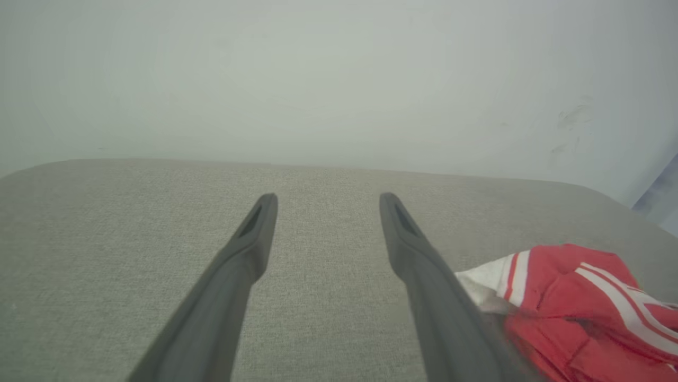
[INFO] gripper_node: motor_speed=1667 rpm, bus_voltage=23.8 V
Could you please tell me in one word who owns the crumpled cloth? Unknown.
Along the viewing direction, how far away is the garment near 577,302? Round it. 18 cm.
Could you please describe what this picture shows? Two dark gripper fingers reach out over a grey fabric surface in front of a pale wall, with a crumpled red and white striped cloth lying at the lower right.
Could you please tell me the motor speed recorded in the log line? The recorded motor speed is 1667 rpm.
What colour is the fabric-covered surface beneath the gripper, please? Grey.
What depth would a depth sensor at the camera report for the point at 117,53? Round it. Its depth is about 45 cm.
